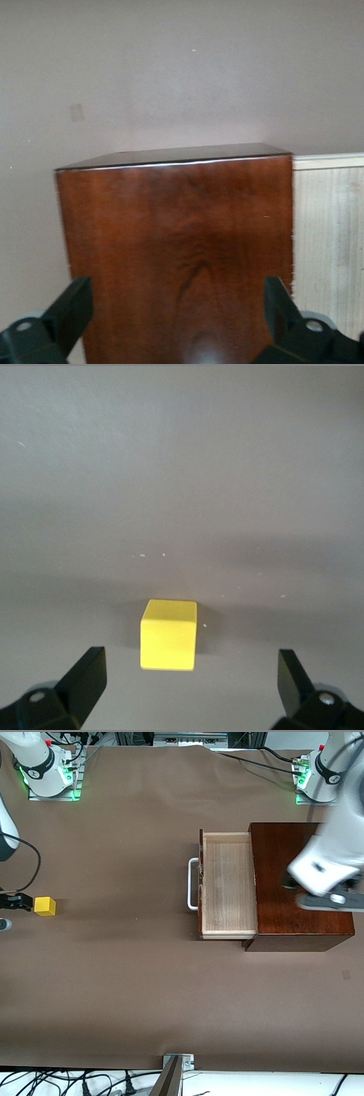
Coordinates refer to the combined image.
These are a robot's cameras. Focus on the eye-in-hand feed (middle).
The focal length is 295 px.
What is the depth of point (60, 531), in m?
0.289
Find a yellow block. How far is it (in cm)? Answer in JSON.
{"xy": [167, 634], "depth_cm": 26.0}
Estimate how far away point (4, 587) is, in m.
0.301
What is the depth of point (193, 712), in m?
0.338
